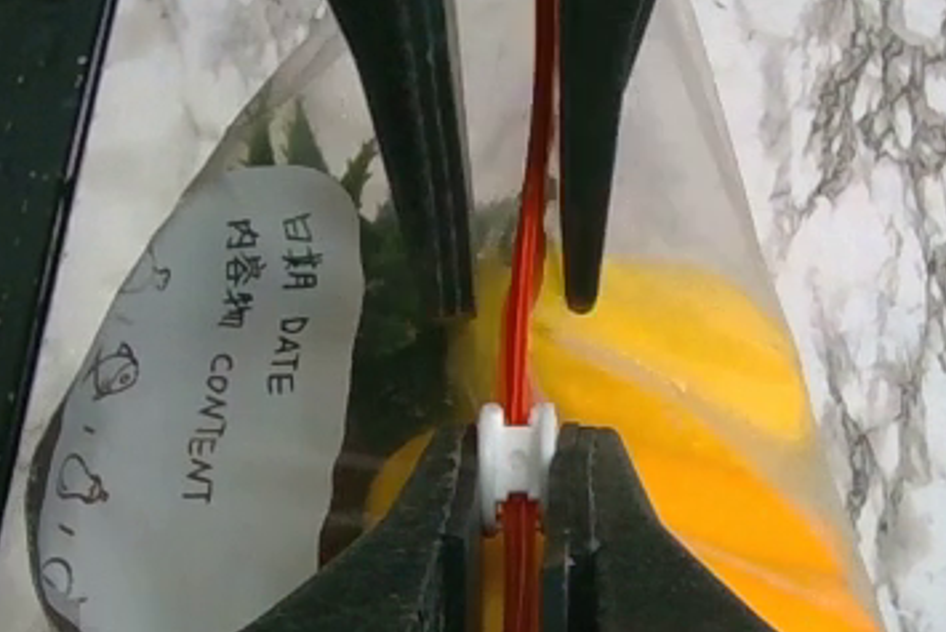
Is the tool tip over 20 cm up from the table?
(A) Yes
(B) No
A
